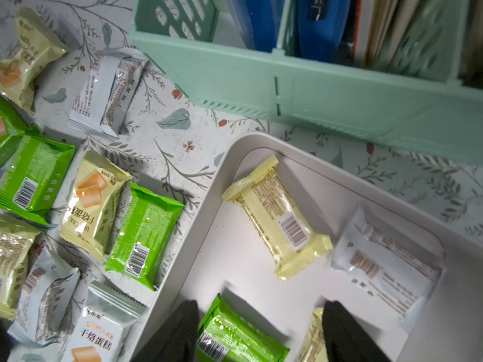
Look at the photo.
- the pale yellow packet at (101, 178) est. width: 0.043 metres
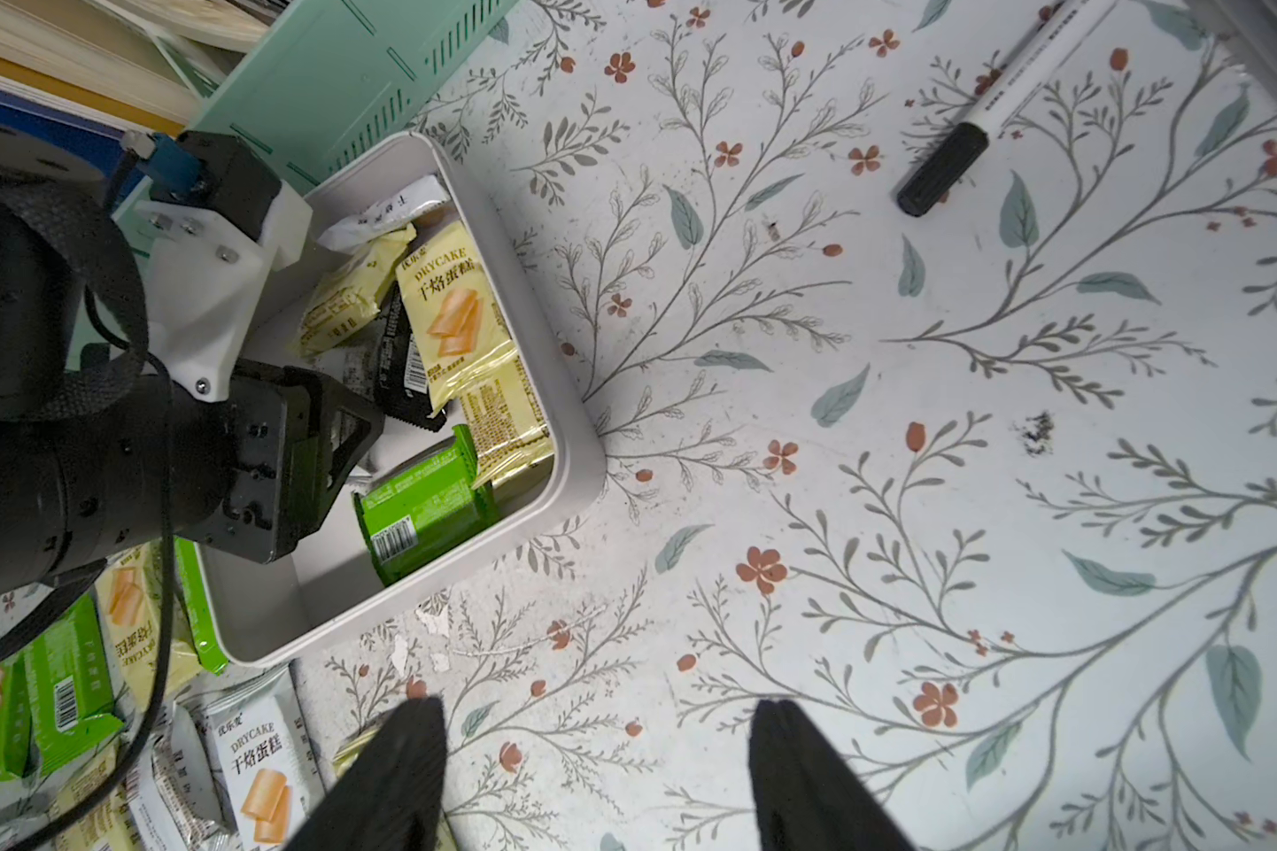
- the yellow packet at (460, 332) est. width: 0.042 metres
